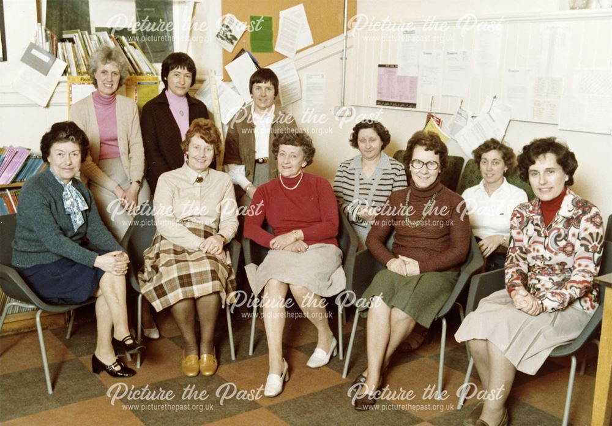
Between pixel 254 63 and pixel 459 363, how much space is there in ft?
8.00

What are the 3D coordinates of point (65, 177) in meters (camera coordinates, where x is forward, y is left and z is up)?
(2.95, 1.14, 0.17)

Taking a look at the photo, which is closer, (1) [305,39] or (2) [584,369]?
(2) [584,369]

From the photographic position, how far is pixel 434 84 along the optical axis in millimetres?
4328

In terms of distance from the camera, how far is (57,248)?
9.41 ft

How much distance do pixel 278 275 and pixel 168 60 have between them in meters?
1.47

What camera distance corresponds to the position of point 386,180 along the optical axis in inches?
140

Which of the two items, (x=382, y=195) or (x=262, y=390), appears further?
(x=382, y=195)

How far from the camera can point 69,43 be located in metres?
3.61

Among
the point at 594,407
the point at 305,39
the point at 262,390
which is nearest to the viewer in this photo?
the point at 594,407

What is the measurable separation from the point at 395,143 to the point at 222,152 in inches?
53.0

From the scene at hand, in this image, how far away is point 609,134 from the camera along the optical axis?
339cm

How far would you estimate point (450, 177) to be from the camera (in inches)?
156

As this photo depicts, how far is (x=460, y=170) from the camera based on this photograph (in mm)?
3936

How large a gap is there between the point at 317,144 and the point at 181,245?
2047 mm

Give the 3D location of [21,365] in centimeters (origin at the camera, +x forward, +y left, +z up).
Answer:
(312, 143, -77)

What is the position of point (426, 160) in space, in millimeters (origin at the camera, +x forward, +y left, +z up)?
(3012, -582, 253)

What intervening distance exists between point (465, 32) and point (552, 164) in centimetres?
173

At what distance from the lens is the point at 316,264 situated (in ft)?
10.2

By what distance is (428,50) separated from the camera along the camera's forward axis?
14.3ft

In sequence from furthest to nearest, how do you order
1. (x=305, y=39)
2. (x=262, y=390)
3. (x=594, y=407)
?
(x=305, y=39) → (x=262, y=390) → (x=594, y=407)

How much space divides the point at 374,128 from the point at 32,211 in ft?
6.08

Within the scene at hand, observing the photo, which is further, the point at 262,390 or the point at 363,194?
the point at 363,194
